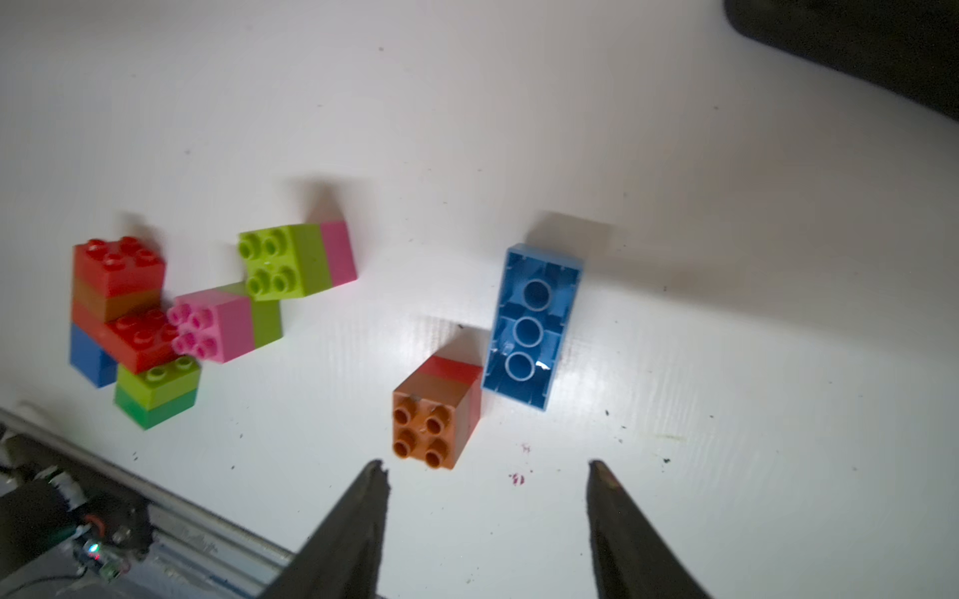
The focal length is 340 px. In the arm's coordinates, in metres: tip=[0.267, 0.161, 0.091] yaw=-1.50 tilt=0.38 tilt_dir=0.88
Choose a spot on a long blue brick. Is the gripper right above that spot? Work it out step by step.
Long blue brick: at (532, 327)
Spot straight below the gripper: (522, 392)
Error right in the image ≈ 0.003 m
Error up in the image ≈ 0.029 m
Image right, in the arm's axes = (cos(yaw), sin(yaw)) = (cos(-1.50), sin(-1.50)) = (0.071, -0.997)
Image up, in the arm's axes = (-sin(yaw), cos(yaw)) = (0.997, 0.071)
Move = error right × image right + error up × image up = 0.003 × (0.071, -0.997) + 0.029 × (0.997, 0.071) = (0.029, -0.001) m
New position = tip + move = (0.267, 0.161) + (0.029, -0.001) = (0.296, 0.160) m
Distance to move = √(0.029² + (-0.001)²) = 0.029 m
Lined up (within 0.02 m)? 0.029 ≥ 0.02, so no
